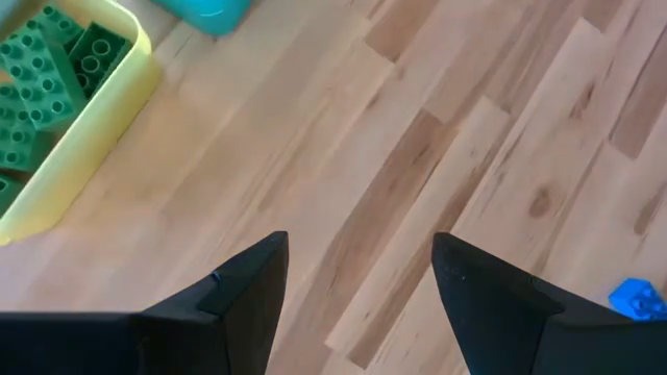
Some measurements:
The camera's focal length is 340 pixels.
the blue block at pixel (638, 300) depth:
315 millimeters
farther item, the surface at (426, 108) vs the surface at (120, 257):
the surface at (426, 108)
the surface at (589, 182) camera range:
341 millimeters
the surface at (388, 53) observed depth:
322 millimeters
more distant of the surface at (299, 245) / the surface at (503, 58):
the surface at (503, 58)
true distance the blue block at pixel (638, 300) to the surface at (426, 108):
269 millimeters
